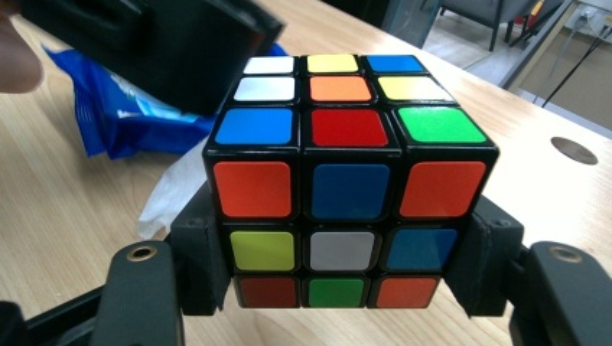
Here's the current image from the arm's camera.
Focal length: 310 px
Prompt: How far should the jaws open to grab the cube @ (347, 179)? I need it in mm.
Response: Around 59mm

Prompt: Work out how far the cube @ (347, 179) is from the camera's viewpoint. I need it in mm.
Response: Around 66mm

